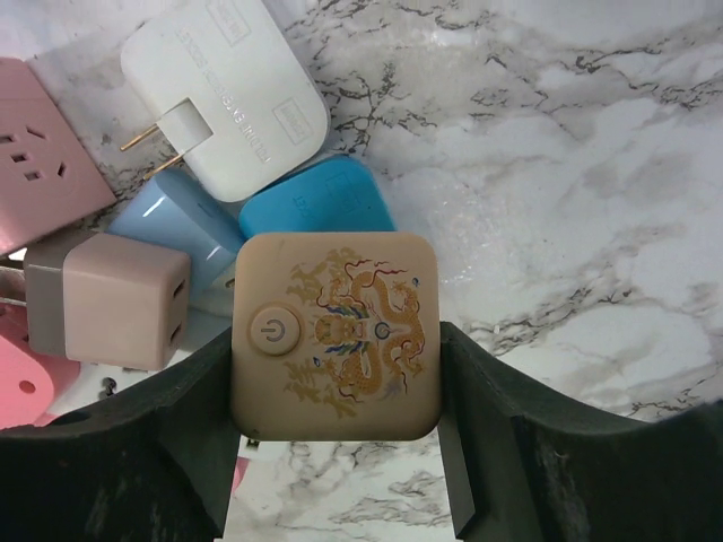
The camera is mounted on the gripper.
From the viewpoint of this photo, point (409, 398) is 11.4 cm away.
Between point (148, 316) and point (96, 23), the distance is 10.9 cm.
The direct distance between point (64, 156) and point (409, 398) works out to 14.8 cm.
A string stretched from point (304, 29) to point (524, 439) would measure 15.4 cm.
The distance from the camera to point (304, 29) is 16.0 cm.
Between point (64, 156) and point (524, 439), the object deeper in the scene is point (64, 156).
Seen from the camera, point (676, 272) lies further off than point (148, 316) by about 5.3 cm.
The distance between the camera and point (96, 23) comes out to 15.8 cm.
